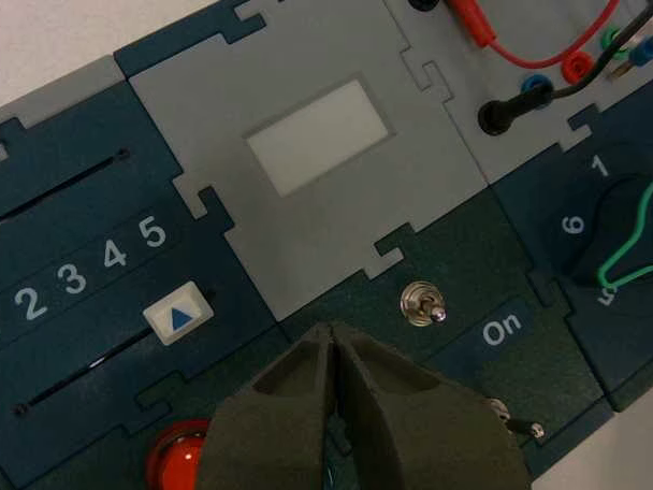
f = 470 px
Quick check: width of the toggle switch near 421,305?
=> Around 1.7 cm across.
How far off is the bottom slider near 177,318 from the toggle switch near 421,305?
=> I'd say 8.8 cm.
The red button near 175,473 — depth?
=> I'd say 14.7 cm.
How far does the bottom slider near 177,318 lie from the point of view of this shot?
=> The bottom slider near 177,318 sits about 14.3 cm away.
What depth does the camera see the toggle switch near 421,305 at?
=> The depth is 17.2 cm.
